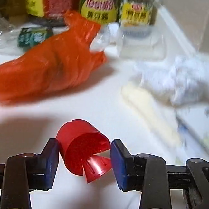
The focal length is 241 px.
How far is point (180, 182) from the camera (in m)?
0.08
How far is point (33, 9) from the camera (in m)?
0.43
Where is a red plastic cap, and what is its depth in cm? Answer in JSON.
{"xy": [81, 149], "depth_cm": 13.6}
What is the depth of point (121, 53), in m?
0.37
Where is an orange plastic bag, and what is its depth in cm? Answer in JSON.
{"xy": [46, 67], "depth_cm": 25.1}
